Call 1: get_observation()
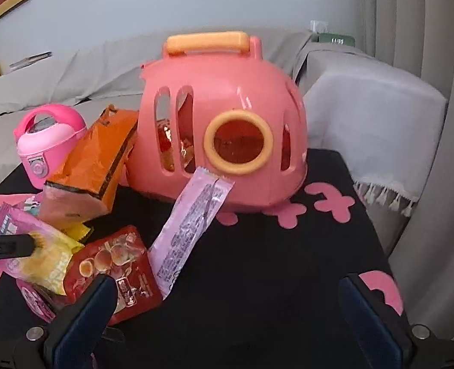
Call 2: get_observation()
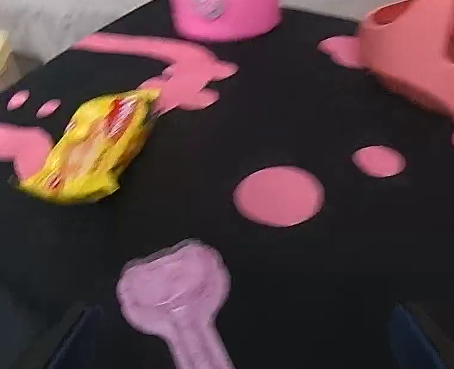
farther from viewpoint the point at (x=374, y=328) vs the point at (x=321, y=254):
the point at (x=321, y=254)
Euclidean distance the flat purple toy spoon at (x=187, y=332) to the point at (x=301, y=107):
6.8 inches
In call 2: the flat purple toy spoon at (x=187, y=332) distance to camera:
5.9 inches
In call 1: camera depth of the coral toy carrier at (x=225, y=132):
8.6 inches
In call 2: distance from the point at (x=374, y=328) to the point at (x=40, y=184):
7.9 inches
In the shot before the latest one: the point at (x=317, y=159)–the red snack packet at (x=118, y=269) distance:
11.8 inches
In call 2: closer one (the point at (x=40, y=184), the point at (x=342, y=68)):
the point at (x=40, y=184)
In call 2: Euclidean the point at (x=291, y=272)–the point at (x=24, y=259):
5.7 inches
